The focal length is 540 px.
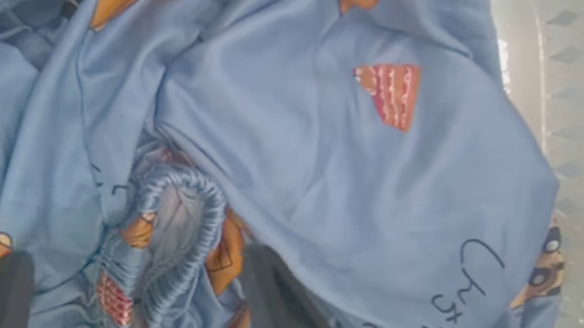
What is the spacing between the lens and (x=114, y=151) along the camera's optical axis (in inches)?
4.76

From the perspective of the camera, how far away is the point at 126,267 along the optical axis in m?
0.120

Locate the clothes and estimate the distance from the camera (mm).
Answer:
(306,124), 146 mm

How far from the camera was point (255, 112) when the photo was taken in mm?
136

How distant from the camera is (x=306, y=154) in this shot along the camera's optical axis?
0.483 ft

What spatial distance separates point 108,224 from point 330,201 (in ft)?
0.198

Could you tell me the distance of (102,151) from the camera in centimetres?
12.0

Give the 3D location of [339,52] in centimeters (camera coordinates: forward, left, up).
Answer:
(15.1, -1.2, 2.9)

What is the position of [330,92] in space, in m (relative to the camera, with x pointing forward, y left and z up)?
(0.150, -0.009, 0.019)

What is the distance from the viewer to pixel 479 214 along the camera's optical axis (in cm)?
17.0

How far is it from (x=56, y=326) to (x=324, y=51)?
3.89 inches

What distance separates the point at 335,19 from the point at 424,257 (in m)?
0.071

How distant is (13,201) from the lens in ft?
0.359

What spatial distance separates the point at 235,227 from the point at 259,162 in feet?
0.066

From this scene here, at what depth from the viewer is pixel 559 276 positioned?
194mm
